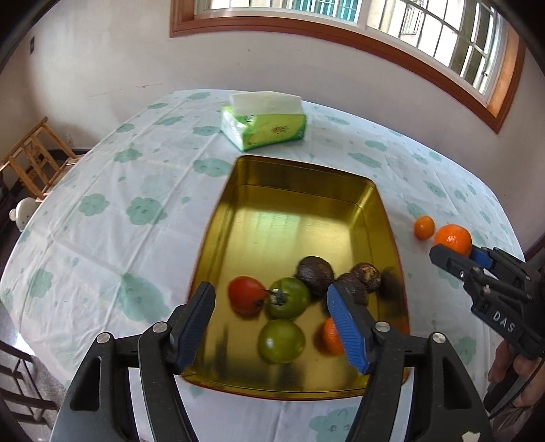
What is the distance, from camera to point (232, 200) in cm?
25.0

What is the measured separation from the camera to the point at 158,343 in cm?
6.3

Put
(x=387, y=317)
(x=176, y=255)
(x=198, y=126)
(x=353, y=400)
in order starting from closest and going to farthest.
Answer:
1. (x=353, y=400)
2. (x=387, y=317)
3. (x=176, y=255)
4. (x=198, y=126)

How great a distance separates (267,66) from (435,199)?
72.8cm

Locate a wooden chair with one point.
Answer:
(30, 156)

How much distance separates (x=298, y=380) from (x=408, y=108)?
0.927 meters

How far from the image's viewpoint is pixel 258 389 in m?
0.138

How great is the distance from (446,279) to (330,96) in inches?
29.18

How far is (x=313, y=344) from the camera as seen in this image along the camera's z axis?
167 millimetres

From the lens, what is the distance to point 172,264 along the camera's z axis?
0.650 ft

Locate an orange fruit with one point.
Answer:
[332,334]

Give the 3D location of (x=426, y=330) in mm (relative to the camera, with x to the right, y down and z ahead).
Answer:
(184, 118, 176)

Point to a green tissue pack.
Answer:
[264, 125]

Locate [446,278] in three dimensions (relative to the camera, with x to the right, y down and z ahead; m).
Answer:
(0.258, 0.069, 0.222)

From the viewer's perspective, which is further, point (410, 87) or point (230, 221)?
point (410, 87)

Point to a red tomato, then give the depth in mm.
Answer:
(246,295), 163 mm

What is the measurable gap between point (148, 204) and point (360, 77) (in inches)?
31.58

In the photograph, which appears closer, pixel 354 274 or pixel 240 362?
pixel 240 362

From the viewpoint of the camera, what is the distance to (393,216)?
0.278 metres

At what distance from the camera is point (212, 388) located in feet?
0.333

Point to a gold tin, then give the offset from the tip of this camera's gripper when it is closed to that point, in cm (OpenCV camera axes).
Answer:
(238, 211), offset (-3.9, -5.8, 11.7)

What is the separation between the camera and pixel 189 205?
0.809 feet
